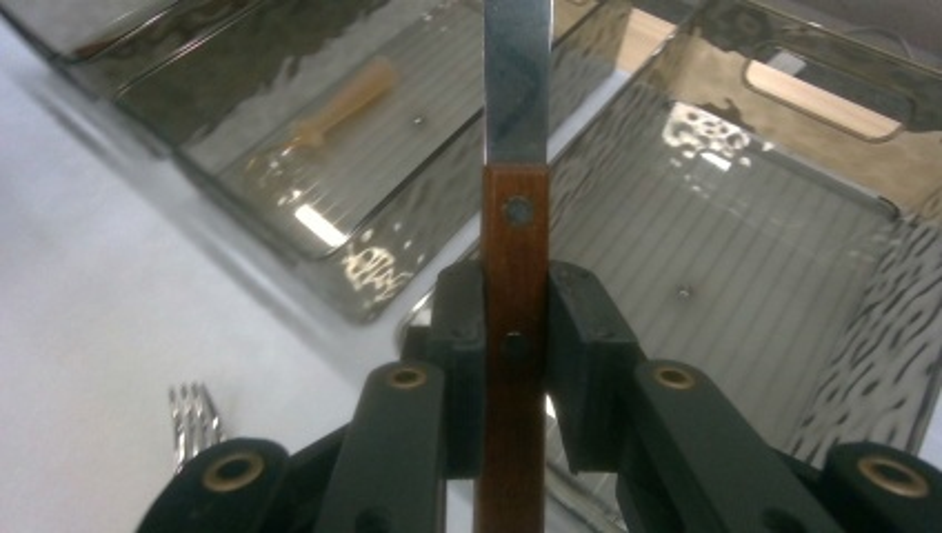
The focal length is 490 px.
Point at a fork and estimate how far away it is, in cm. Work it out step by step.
Pixel: (198, 425)
Edges: (174, 428), (220, 424)
Span in the image = sqrt((220 - 174)**2 + (428 - 424)**2) = 46 px
True span ~ 2.3 cm
Distance = focal length * true span / span in the image = 490 * 2.3 / 46 = 24.5 cm
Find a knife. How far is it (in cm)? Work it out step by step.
Pixel: (512, 505)
Edges: (482, 265), (547, 267)
Span in the image = sqrt((547 - 482)**2 + (267 - 265)**2) = 65 px
True span ~ 1.1 cm
Distance = focal length * true span / span in the image = 490 * 1.1 / 65 = 8.3 cm
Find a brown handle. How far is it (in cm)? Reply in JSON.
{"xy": [374, 81], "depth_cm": 32.1}
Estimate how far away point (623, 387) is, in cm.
7.0
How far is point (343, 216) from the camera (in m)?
0.283
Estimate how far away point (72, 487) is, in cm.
22.0
